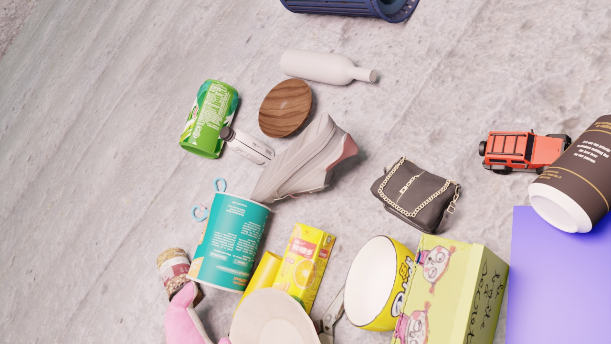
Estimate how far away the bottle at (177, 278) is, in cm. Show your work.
Edges: (168, 248), (194, 307)
True span ~ 11.7 cm
Span in pixels = sqrt((194 - 168)**2 + (307 - 248)**2) = 64 px
Focal length ~ 440 px
Distance from the camera = focal length * true span / span in pixels = 440 * 11.7 / 64 = 80.4 cm
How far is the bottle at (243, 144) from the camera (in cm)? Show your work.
Edges: (220, 129), (271, 159)
True span ~ 10.4 cm
Span in pixels = sqrt((271 - 220)**2 + (159 - 129)**2) = 59 px
Distance from the camera = focal length * true span / span in pixels = 440 * 10.4 / 59 = 77.6 cm
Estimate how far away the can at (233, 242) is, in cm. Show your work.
Edges: (243, 198), (214, 287)
True span ~ 15.5 cm
Span in pixels = sqrt((243 - 214)**2 + (287 - 198)**2) = 94 px
Distance from the camera = focal length * true span / span in pixels = 440 * 15.5 / 94 = 72.6 cm
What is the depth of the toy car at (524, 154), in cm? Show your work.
Edges: (478, 145), (570, 145)
True span ~ 11.2 cm
Span in pixels = 570 - 478 = 92 px
Distance from the camera = focal length * true span / span in pixels = 440 * 11.2 / 92 = 53.6 cm
